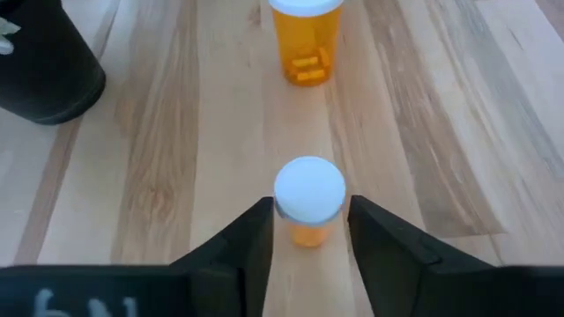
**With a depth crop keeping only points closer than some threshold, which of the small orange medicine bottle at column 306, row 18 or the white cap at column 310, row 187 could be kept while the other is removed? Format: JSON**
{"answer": "the white cap"}

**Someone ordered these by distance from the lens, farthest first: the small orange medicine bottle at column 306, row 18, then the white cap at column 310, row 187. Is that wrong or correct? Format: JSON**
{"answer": "correct"}

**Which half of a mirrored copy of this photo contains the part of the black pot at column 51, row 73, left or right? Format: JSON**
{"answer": "right"}

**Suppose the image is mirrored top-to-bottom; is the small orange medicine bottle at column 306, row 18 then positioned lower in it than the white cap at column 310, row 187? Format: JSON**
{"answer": "yes"}

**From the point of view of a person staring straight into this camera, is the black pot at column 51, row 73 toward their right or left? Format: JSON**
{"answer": "right"}

